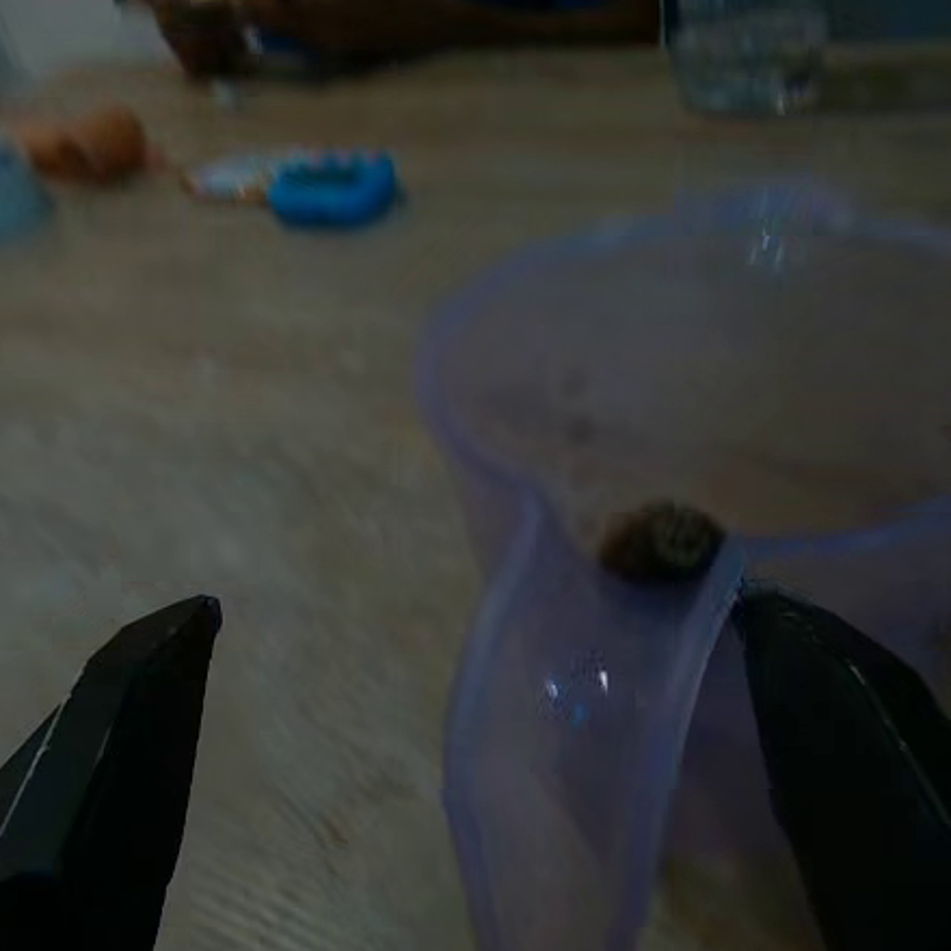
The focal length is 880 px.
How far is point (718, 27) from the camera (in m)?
0.479
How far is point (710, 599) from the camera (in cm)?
11.1
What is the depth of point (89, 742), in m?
0.076
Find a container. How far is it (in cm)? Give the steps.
Location: (751, 35)
Edges: (673, 36), (826, 36)
Span in pixels = 826 - 673 = 153 px
Real span ≈ 8.1 cm
Distance from the camera = focal length · real span / span in pixels = 880 · 8.1 / 153 = 46.6 cm
